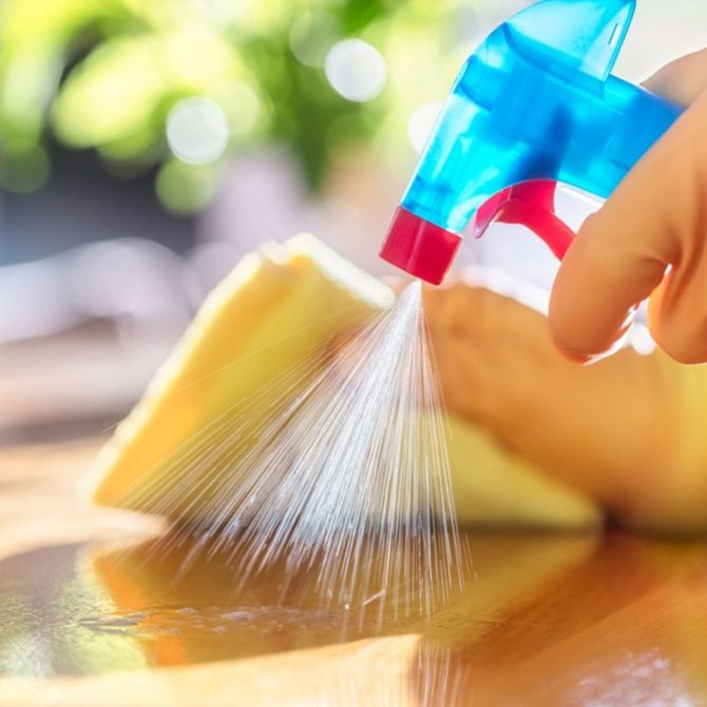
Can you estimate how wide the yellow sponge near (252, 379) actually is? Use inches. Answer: Roughly 3.9 in.
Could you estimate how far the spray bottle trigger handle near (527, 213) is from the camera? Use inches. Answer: The camera is 20.2 in from the spray bottle trigger handle near (527, 213).
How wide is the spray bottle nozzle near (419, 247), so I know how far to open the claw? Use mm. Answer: The spray bottle nozzle near (419, 247): about 20 mm.
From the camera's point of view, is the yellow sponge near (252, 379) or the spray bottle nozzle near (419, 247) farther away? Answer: I'd go with the yellow sponge.
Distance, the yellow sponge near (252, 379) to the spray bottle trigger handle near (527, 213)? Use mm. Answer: Approximately 135 mm.
